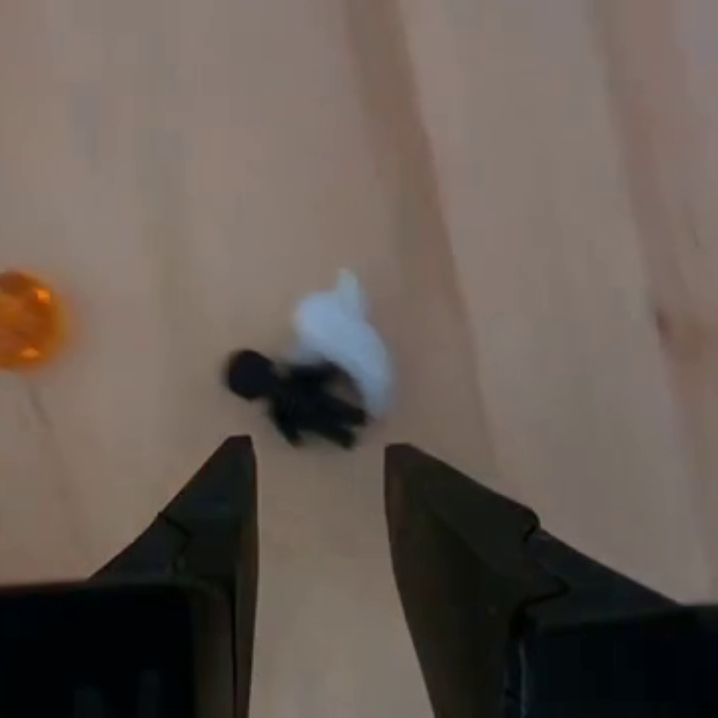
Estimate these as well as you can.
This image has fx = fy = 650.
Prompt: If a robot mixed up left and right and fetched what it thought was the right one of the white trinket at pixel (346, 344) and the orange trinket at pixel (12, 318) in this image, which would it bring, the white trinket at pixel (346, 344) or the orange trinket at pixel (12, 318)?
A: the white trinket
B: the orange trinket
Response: B

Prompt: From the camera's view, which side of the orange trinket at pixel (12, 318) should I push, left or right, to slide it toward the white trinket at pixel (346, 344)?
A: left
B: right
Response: A

